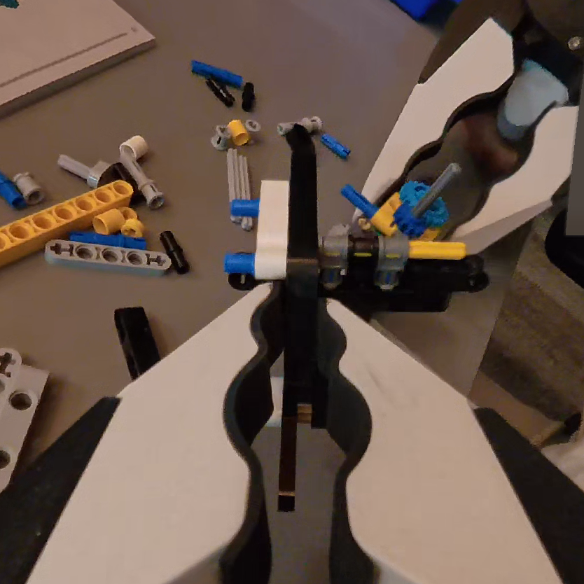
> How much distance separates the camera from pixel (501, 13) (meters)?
Its depth is about 0.251m.
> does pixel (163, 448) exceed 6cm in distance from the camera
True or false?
True.
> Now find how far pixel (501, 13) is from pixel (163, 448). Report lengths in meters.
Approximately 0.244m.
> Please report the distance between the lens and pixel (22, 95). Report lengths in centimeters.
21.5cm or so.
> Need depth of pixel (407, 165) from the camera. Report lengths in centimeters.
24.8cm or so.
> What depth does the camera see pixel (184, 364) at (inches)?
Looks like 4.1in.
